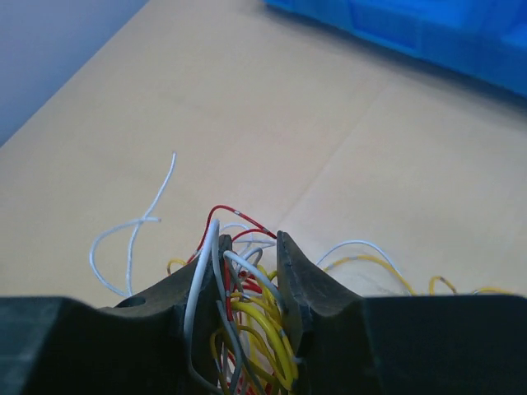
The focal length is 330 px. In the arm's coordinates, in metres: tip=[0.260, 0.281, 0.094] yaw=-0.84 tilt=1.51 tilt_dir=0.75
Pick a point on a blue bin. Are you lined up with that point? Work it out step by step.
Blue bin: at (474, 37)
Where the gripper would land, going straight down: (302, 293)
Offset right in the picture ≈ 0.138 m
Offset up in the picture ≈ 0.126 m
Picture right, in the arm's axes = (cos(yaw), sin(yaw)) = (cos(-0.84), sin(-0.84)) = (0.667, -0.745)
Picture up, in the arm's axes = (-sin(yaw), cos(yaw)) = (0.745, 0.667)
Move = offset right · picture right + offset up · picture up = 0.138 · (0.667, -0.745) + 0.126 · (0.745, 0.667) = (0.186, -0.019) m
Target = tip + move = (0.260, 0.281) + (0.186, -0.019) = (0.446, 0.262) m
Length of the move = √(0.186² + (-0.019)²) = 0.187 m
Lined up (within 0.02 m)? 0.187 ≥ 0.02, so no
